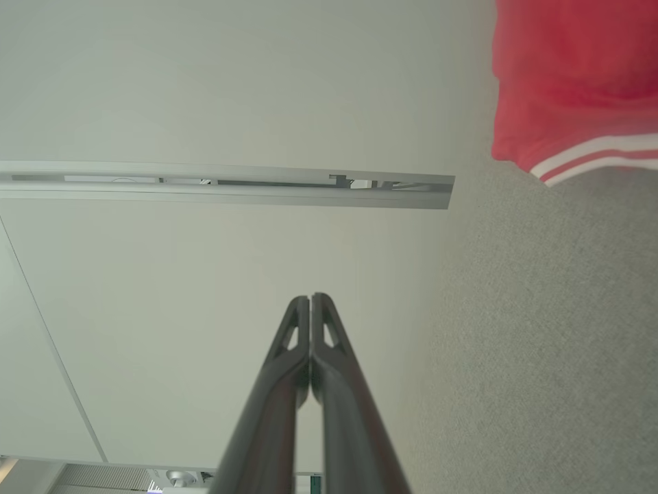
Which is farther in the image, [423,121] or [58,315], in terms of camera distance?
[58,315]

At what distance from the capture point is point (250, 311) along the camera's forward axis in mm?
836

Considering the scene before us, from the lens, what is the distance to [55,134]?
0.662 m

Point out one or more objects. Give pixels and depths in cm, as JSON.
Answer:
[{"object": "garment", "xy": [609, 83], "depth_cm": 12.8}]

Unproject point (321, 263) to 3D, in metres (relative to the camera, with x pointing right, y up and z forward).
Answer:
(-0.022, -0.039, 0.785)

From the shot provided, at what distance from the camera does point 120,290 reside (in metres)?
0.811

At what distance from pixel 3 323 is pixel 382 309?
1042 millimetres

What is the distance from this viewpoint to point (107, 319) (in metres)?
0.847

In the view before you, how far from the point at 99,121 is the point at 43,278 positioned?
448mm

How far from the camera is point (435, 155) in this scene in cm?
69.6

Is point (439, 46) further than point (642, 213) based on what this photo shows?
Yes

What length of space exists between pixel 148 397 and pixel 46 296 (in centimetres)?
40.8

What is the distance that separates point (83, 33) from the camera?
0.591 m

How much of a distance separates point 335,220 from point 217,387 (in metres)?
0.615

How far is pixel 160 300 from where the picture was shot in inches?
32.41

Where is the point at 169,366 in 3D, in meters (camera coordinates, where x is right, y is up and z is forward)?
(-0.460, -0.342, 0.912)

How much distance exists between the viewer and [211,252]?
0.774 m

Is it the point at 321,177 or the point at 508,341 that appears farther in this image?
the point at 321,177
